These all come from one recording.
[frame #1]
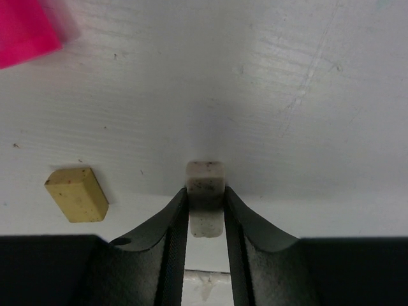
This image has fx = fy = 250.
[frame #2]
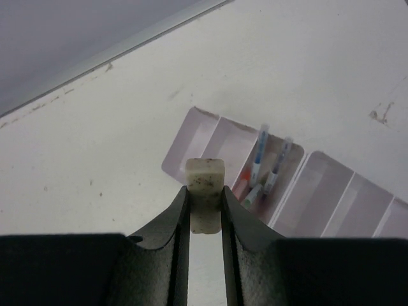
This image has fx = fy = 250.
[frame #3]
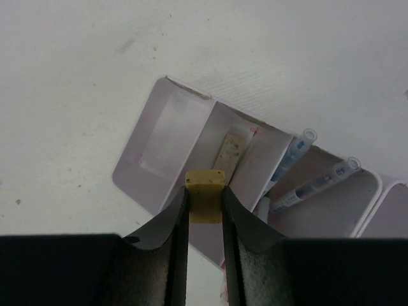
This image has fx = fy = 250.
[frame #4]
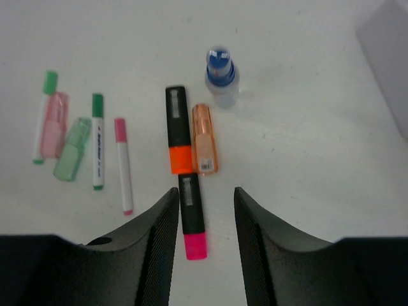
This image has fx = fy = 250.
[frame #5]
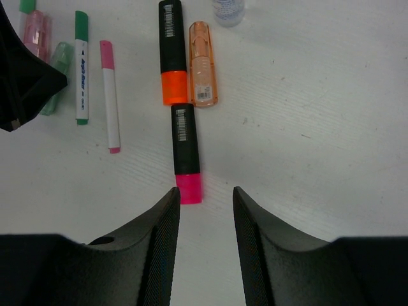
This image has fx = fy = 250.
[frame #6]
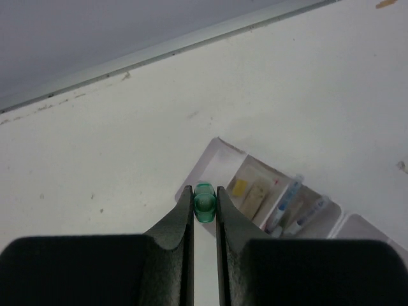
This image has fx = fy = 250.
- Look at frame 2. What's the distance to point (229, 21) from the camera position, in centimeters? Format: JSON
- {"answer_cm": 39.8}
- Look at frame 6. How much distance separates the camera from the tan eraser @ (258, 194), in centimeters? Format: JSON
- {"answer_cm": 34.0}
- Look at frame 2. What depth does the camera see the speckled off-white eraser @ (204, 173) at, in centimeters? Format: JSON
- {"answer_cm": 12.5}
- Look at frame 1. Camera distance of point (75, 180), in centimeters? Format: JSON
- {"answer_cm": 13.2}
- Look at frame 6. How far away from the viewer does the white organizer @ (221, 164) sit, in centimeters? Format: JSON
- {"answer_cm": 34.2}
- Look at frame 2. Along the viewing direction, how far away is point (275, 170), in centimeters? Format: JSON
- {"answer_cm": 26.9}
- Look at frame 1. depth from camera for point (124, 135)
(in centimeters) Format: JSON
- {"answer_cm": 12.5}
